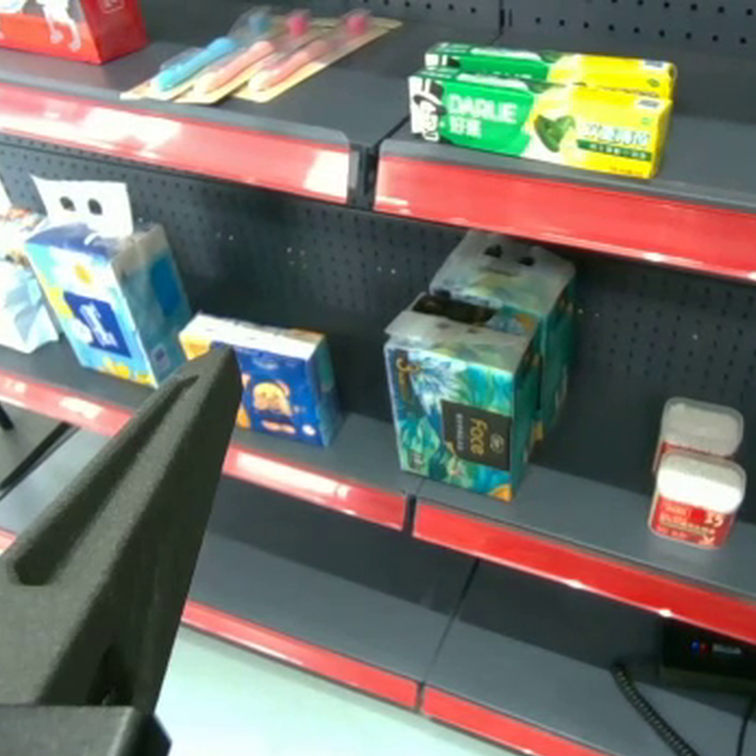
Work out how far the teal box at pixel [107, 275] is from the camera's viewpoint.
a: 63.2 inches
b: 30.1 inches
b
Teleop here, how wide is the teal box at pixel [107, 275] so I can set the jaws?
a: 4.0 inches
b: 6.0 inches
c: 8.9 inches
b
